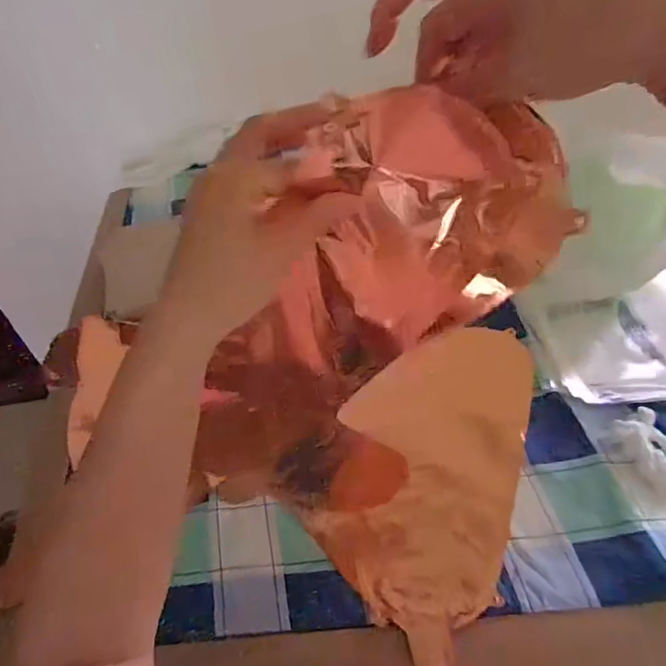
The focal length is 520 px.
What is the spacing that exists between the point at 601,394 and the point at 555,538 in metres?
0.20

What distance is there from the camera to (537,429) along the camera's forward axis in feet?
2.08

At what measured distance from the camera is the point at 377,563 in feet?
1.73

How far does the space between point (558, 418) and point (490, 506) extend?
14.9 centimetres

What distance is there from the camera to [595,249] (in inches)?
30.02

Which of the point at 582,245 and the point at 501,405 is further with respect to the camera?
the point at 582,245

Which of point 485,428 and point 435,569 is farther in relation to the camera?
point 485,428

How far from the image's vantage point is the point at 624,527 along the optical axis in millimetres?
551

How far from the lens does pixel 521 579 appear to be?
0.53m

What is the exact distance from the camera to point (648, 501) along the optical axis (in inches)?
22.30

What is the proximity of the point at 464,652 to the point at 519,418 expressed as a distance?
0.27 metres

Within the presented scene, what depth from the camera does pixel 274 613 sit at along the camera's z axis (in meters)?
0.50

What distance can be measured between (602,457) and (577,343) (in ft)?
0.62

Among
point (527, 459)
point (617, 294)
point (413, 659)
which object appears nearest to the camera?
point (413, 659)

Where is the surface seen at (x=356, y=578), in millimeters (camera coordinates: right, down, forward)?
(22, 250, 522)

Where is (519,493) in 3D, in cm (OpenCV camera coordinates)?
(20.2, 17.7, 58.3)

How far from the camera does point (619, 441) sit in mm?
608

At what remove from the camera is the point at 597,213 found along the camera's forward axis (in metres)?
0.75

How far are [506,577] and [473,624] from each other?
6.0 cm

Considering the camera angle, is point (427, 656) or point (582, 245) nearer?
point (427, 656)

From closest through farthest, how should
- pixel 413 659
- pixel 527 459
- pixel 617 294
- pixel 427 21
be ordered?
pixel 427 21
pixel 413 659
pixel 527 459
pixel 617 294

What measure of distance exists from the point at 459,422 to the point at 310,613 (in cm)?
27.2

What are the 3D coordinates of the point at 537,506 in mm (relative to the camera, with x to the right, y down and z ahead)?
(218, 188, 573)
